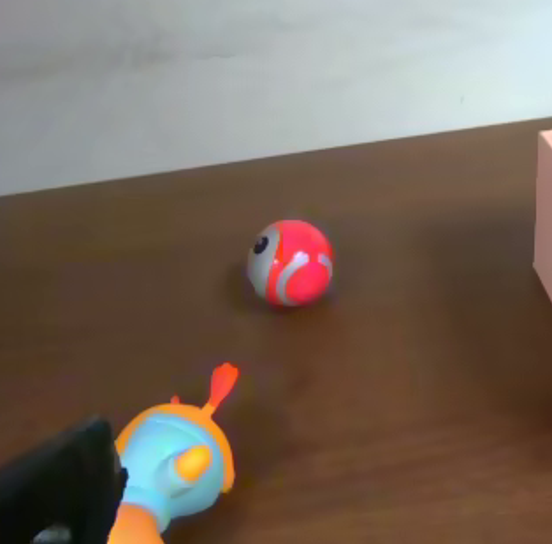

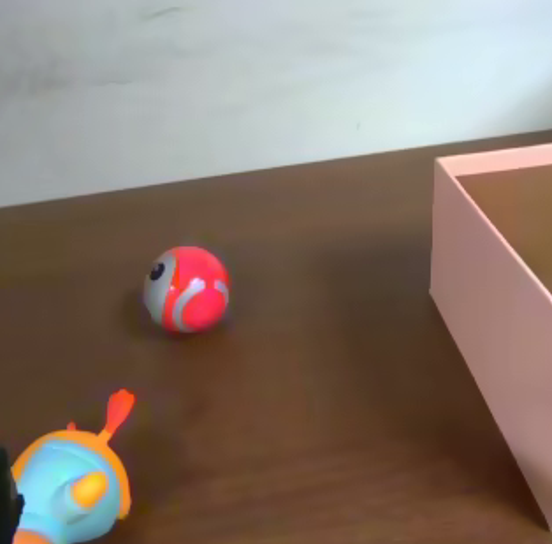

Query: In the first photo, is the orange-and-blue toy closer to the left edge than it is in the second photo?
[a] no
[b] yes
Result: a
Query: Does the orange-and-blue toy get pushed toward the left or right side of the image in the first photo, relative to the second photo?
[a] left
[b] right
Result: b
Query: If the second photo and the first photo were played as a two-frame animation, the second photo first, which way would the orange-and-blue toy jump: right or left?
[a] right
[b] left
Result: a
